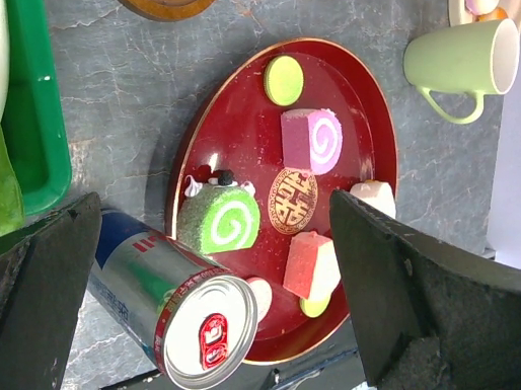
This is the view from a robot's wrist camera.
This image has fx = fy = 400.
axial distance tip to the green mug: 10.4 inches
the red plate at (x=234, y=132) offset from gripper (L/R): Right 0.6 inches
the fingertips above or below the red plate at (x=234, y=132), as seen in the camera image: Below
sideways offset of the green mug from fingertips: Right 10.8 inches
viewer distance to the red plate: 13.2 inches
